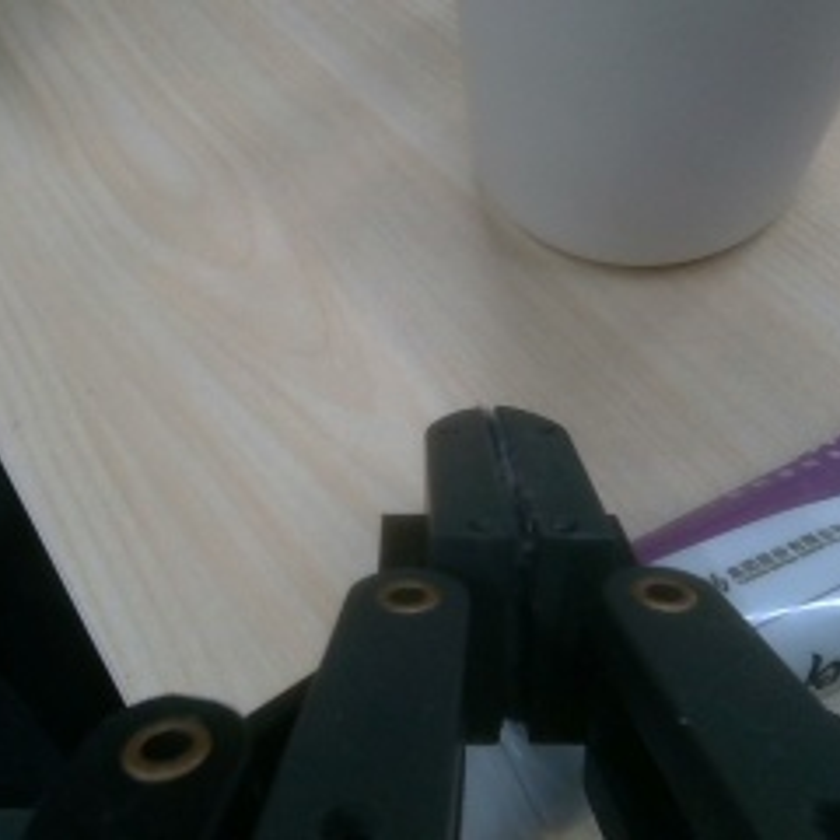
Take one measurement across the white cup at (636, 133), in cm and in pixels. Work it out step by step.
True size ≈ 6.0 cm
Endpoints: (474, 133), (820, 133)
Size in pixels = 820 − 474 = 346 px
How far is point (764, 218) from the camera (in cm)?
14.5
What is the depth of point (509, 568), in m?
0.078
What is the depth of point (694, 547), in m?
0.102
